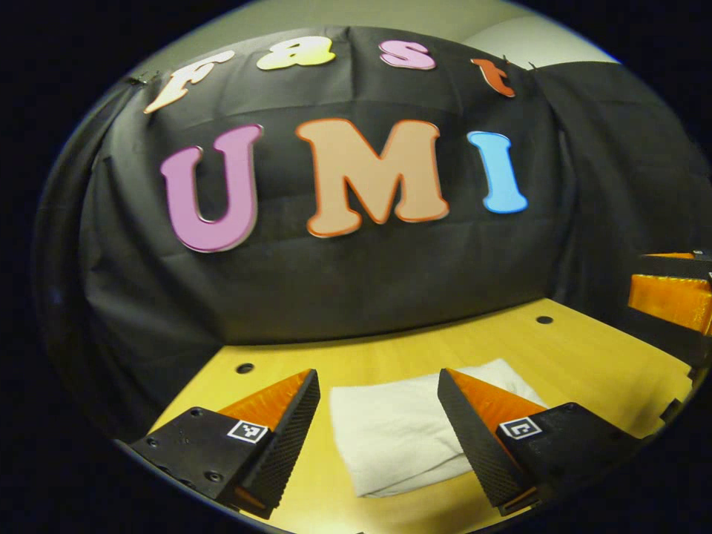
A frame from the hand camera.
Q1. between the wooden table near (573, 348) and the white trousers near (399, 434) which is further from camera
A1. The wooden table is further.

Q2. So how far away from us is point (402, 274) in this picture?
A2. Approximately 580 millimeters.

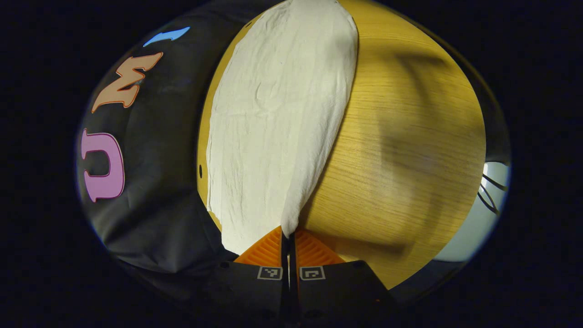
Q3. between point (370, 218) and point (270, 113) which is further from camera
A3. Point (270, 113) is further.

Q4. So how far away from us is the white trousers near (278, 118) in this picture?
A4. Approximately 138 millimeters.

